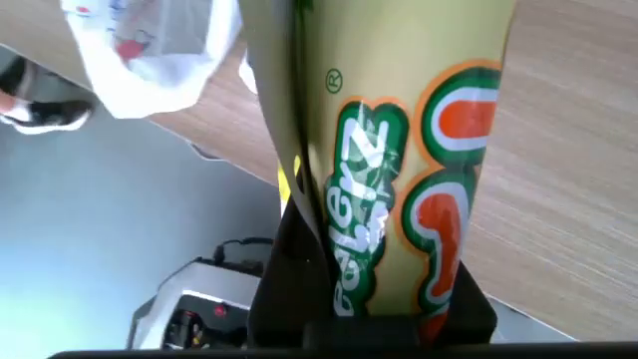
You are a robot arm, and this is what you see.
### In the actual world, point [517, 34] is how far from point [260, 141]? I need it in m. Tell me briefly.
About 0.306m.

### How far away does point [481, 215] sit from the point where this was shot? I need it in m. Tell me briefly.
Estimated at 0.338m.

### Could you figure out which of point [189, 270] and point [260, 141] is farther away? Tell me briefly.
Point [189, 270] is more distant.

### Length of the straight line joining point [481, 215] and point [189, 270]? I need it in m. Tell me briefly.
That's roughly 0.850m.

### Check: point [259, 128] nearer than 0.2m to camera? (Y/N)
N

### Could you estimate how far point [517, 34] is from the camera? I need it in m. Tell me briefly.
Around 0.346m.

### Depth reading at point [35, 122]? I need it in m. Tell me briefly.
Estimated at 1.220m.

